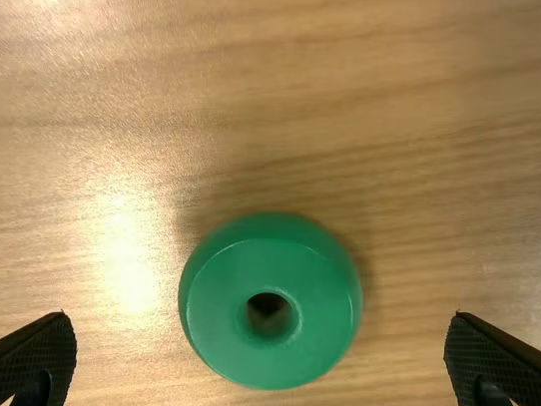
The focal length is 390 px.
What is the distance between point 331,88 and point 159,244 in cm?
7.8

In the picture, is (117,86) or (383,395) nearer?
(117,86)

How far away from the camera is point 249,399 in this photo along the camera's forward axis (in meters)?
0.147

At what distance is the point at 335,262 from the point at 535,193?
0.070 meters

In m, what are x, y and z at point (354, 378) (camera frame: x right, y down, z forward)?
(0.031, 0.064, 0.143)

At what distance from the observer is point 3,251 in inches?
5.39

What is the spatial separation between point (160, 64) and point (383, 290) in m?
0.105

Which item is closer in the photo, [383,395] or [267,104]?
[267,104]

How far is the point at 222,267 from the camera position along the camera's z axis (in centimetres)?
11.3

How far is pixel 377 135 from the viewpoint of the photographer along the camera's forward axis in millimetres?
123

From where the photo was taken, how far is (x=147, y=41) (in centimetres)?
11.8

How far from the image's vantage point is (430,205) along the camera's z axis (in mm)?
127

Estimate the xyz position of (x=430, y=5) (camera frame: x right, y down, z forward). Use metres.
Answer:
(0.047, -0.059, 0.113)

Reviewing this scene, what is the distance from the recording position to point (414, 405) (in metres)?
0.145

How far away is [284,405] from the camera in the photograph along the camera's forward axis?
14.7 centimetres

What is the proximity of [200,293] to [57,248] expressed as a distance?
0.197 ft

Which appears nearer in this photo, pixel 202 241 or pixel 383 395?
pixel 202 241

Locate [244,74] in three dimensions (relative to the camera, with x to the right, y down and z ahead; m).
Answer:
(-0.008, -0.040, 0.120)

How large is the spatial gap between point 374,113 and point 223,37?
0.053 m

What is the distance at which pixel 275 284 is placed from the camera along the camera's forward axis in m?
0.113
